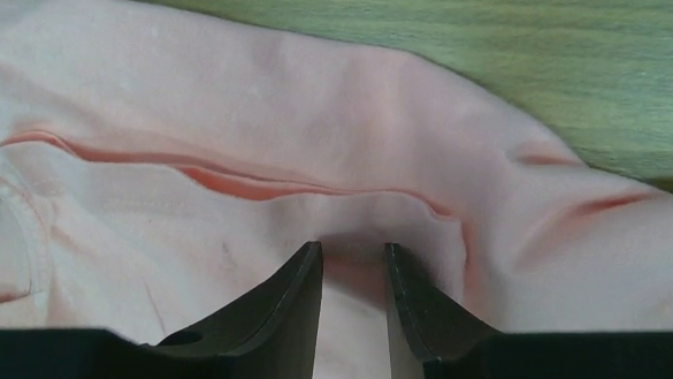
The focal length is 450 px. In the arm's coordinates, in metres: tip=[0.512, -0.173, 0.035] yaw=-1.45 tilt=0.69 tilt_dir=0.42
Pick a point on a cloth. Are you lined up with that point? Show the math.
Cloth: pixel (180, 145)
Going straight down, the gripper lands at: (358, 245)
Offset right in the picture ≈ -0.065 m
Offset up in the picture ≈ 0.034 m
Picture right, in the arm's axes = (cos(yaw), sin(yaw)) = (cos(-1.45), sin(-1.45)) = (0.121, -0.993)
Picture up, in the arm's axes = (-sin(yaw), cos(yaw)) = (0.993, 0.121)
Move = offset right × picture right + offset up × picture up = -0.065 × (0.121, -0.993) + 0.034 × (0.993, 0.121) = (0.026, 0.069) m
Goal = tip + move = (0.512, -0.173) + (0.026, 0.069) = (0.538, -0.104) m
Distance to move = √(0.026² + 0.069²) = 0.074 m
Lined up (within 0.02 m)? 0.074 ≥ 0.02, so no
